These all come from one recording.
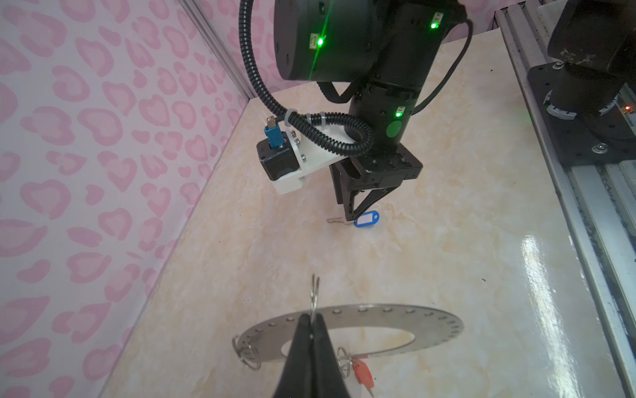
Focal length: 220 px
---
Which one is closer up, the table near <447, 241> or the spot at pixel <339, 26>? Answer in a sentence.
The nearer to the camera, of the table near <447, 241> and the spot at pixel <339, 26>, is the spot at pixel <339, 26>.
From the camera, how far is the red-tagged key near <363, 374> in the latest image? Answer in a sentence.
The distance between the camera and the red-tagged key near <363, 374> in the latest image comes out to 10.9 inches.
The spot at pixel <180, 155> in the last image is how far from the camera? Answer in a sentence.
The camera depth at the spot at pixel <180, 155> in the last image is 23.9 inches.
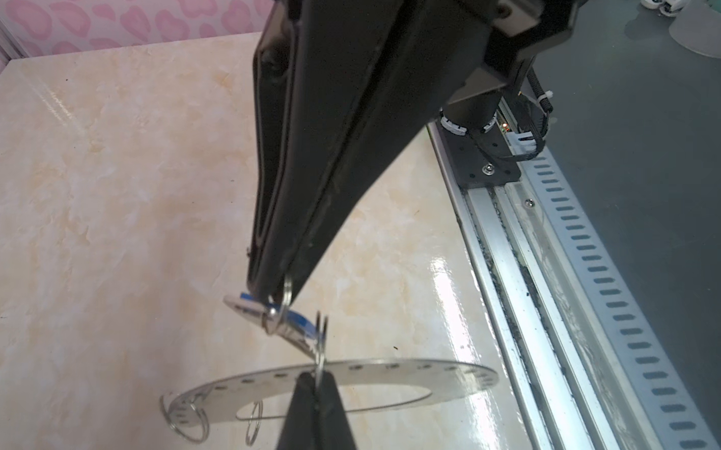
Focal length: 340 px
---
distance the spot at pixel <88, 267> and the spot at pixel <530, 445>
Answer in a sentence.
Between the spot at pixel <88, 267> and the spot at pixel <530, 445>, the distance is 17.7 inches.
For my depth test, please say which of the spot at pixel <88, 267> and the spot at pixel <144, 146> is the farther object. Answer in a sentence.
Comparing the spot at pixel <144, 146> and the spot at pixel <88, 267>, the more distant object is the spot at pixel <144, 146>.
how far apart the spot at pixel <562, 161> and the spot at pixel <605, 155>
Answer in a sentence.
distance from the spot at pixel <562, 161> to the spot at pixel <605, 155> is roughly 2.0 inches
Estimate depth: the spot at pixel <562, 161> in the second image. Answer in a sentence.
The depth of the spot at pixel <562, 161> in the second image is 17.3 inches.
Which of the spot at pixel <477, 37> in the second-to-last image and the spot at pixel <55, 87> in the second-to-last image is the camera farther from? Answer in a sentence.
For the spot at pixel <477, 37> in the second-to-last image versus the spot at pixel <55, 87> in the second-to-last image, the deeper object is the spot at pixel <477, 37> in the second-to-last image.
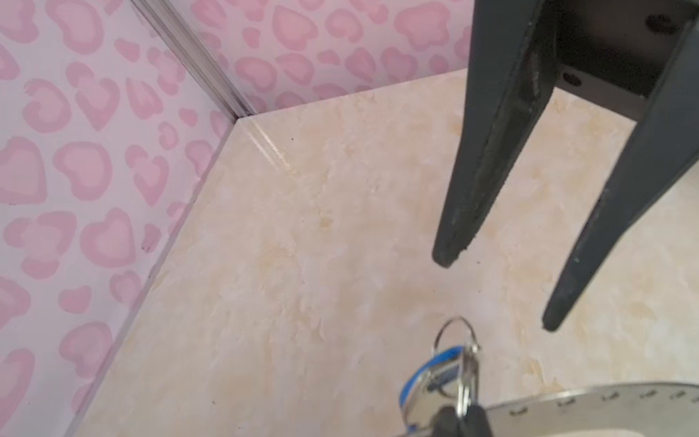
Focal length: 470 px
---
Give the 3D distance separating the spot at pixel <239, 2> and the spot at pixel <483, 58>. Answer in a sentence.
The segment joining the spot at pixel <239, 2> and the spot at pixel <483, 58> has a length of 28.5 inches.
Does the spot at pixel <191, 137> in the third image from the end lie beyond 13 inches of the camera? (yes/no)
Yes
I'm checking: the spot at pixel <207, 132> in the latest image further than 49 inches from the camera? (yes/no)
No
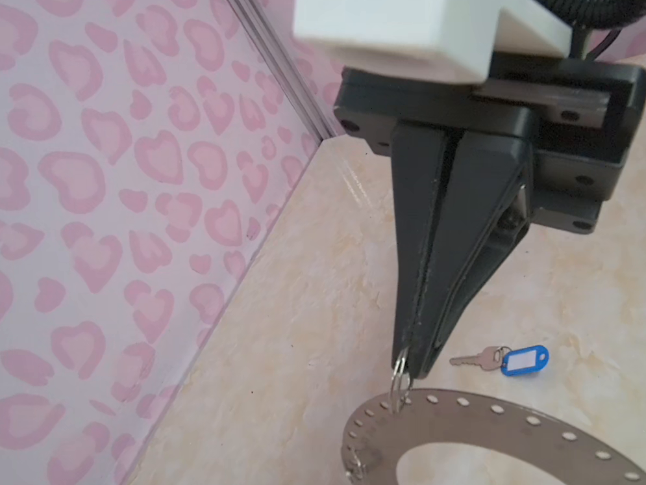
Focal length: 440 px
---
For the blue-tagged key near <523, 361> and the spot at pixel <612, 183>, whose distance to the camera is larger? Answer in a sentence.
Ranking the blue-tagged key near <523, 361> and the spot at pixel <612, 183> by depth, the farther comes out as the blue-tagged key near <523, 361>.
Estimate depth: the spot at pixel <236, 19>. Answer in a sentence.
From the lens, the spot at pixel <236, 19> is about 32.3 inches away.
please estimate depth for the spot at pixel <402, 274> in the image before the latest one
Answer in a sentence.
The distance between the lens and the spot at pixel <402, 274> in the image before the latest one is 20.2 inches.
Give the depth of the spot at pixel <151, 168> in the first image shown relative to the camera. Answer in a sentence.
The range from the camera to the spot at pixel <151, 168> in the first image shown is 21.4 inches.
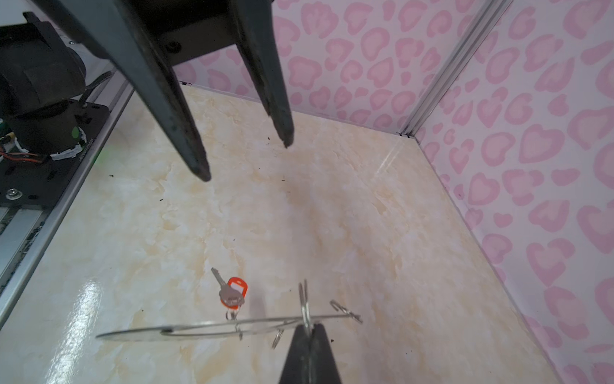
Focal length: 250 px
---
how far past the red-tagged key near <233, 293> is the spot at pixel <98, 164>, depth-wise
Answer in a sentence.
The distance from the camera to the spot at pixel <98, 164> exceeds that to the red-tagged key near <233, 293> by 2.1 inches.
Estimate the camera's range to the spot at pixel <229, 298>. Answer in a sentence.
In camera coordinates, the spot at pixel <229, 298> has a depth of 12.1 inches.
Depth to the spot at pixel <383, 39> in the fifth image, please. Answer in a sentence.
The z-distance from the camera to the spot at pixel <383, 39> in the fifth image is 24.5 inches.
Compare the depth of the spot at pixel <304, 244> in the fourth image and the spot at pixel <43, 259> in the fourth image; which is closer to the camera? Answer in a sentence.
Weighing the spot at pixel <304, 244> in the fourth image against the spot at pixel <43, 259> in the fourth image for camera distance, the nearer is the spot at pixel <43, 259> in the fourth image.
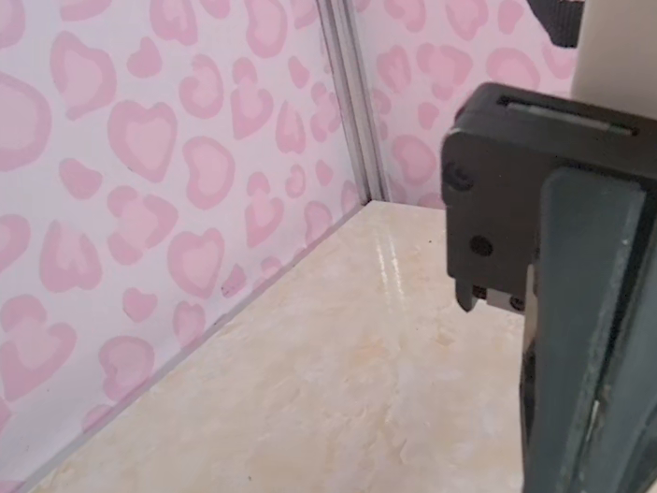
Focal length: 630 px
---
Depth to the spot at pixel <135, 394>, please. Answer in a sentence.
The range from the camera to the spot at pixel <135, 394> is 27.0 inches.
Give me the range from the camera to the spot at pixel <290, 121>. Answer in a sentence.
The range from the camera to the spot at pixel <290, 121> is 33.1 inches.
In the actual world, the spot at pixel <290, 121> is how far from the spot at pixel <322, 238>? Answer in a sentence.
A string stretched from the spot at pixel <290, 121> to the spot at pixel <322, 238> would measure 5.7 inches.
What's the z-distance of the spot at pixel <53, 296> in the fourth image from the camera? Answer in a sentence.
The spot at pixel <53, 296> in the fourth image appears at a camera distance of 22.4 inches.
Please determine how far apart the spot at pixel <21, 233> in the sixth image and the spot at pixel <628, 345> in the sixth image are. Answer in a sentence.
A string stretched from the spot at pixel <21, 233> in the sixth image to the spot at pixel <628, 345> in the sixth image would measure 23.3 inches.
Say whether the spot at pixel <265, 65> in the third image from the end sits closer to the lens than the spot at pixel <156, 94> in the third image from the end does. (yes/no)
No
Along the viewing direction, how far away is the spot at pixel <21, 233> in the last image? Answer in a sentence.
The spot at pixel <21, 233> in the last image sits 24.3 inches from the camera.
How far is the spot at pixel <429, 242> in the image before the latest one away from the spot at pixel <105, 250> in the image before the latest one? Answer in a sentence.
The actual distance between the spot at pixel <429, 242> in the image before the latest one and the spot at pixel <105, 250> in the image before the latest one is close to 20.3 inches.
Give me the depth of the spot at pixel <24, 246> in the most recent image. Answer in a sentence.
The distance between the camera and the spot at pixel <24, 246> in the most recent image comes out to 24.4 inches.
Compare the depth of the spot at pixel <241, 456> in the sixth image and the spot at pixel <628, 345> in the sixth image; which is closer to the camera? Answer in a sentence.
Depth-wise, of the spot at pixel <241, 456> in the sixth image and the spot at pixel <628, 345> in the sixth image, the nearer is the spot at pixel <628, 345> in the sixth image.
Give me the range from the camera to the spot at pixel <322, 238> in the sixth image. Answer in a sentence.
The spot at pixel <322, 238> in the sixth image appears at a camera distance of 34.7 inches.
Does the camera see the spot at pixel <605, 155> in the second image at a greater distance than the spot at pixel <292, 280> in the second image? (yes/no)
Yes
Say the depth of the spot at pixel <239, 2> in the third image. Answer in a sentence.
The depth of the spot at pixel <239, 2> in the third image is 29.6 inches.
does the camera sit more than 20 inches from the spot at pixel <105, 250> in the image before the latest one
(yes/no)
No
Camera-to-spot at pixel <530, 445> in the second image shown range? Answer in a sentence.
The distance between the camera and the spot at pixel <530, 445> in the second image shown comes out to 11.8 inches.
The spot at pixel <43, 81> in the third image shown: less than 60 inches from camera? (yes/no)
Yes
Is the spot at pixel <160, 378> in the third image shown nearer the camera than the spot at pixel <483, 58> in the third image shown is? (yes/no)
No
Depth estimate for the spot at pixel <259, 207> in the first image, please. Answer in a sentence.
The camera is separated from the spot at pixel <259, 207> in the first image by 19.8 inches.
